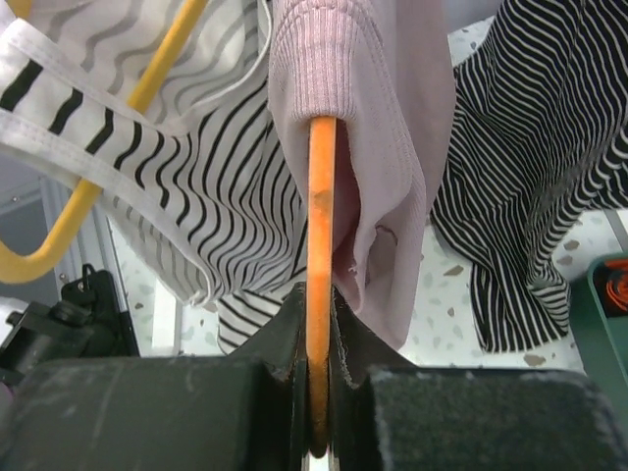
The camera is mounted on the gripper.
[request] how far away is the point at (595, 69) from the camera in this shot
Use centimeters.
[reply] About 29.2 cm from the camera.
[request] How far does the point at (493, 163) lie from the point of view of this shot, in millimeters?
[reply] Depth: 506 mm.
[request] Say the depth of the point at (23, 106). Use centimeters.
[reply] The camera is 14.2 cm from the point at (23, 106).
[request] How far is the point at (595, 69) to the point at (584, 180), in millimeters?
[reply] About 91 mm.
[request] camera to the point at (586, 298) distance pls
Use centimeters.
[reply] About 40.3 cm from the camera.
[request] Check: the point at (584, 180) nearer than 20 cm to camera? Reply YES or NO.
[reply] NO
